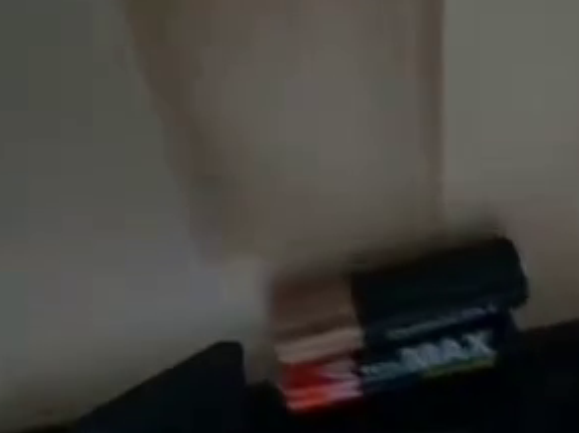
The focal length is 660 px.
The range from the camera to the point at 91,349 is 14 cm.
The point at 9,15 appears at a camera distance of 9 cm.
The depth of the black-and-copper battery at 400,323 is 12 cm.
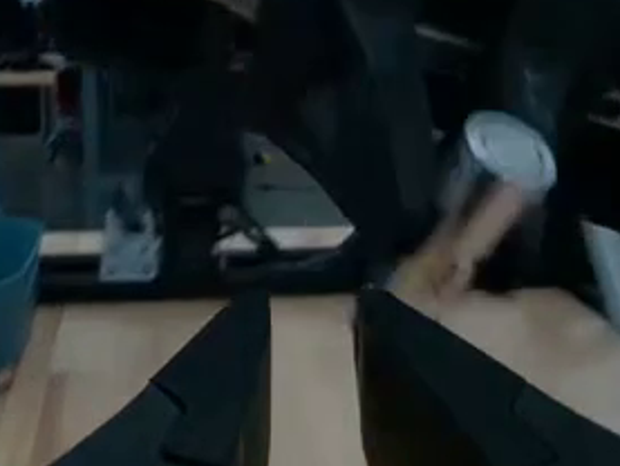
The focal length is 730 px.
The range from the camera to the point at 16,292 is 51 cm.
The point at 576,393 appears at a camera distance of 56 cm.
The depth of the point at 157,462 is 6 cm.
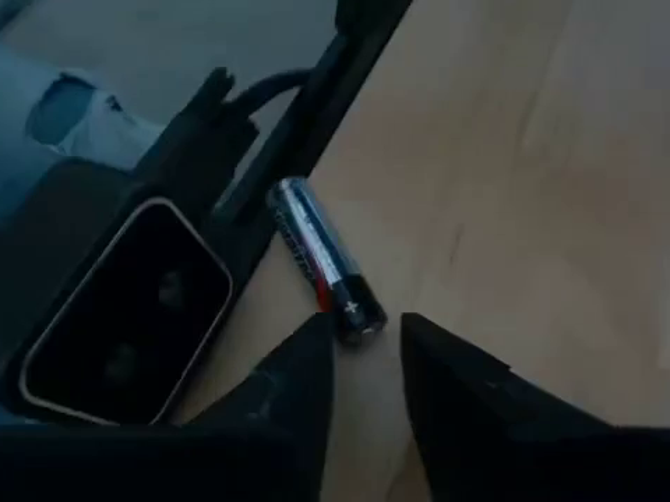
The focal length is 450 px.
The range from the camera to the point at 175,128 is 11 cm.
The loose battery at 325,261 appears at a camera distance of 12 cm.
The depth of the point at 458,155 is 14 cm.
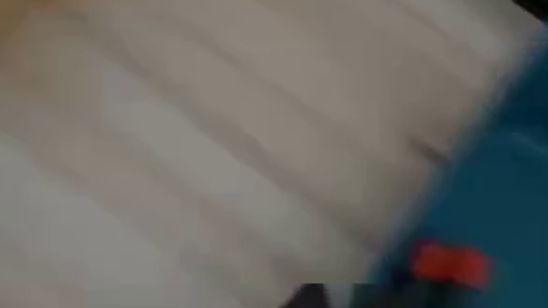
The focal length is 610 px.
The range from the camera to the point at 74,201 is 26 cm.
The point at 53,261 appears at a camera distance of 25 cm.
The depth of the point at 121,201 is 26 cm.
